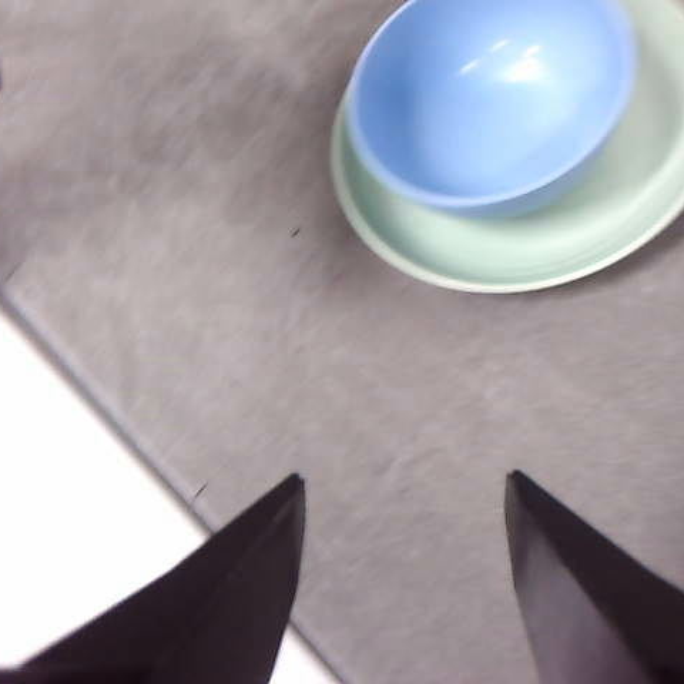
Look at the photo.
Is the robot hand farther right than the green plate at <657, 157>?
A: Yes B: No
B: No
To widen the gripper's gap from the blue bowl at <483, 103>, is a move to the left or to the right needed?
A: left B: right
A: left
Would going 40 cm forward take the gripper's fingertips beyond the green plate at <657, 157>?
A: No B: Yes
B: Yes
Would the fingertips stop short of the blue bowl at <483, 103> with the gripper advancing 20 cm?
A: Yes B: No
A: Yes
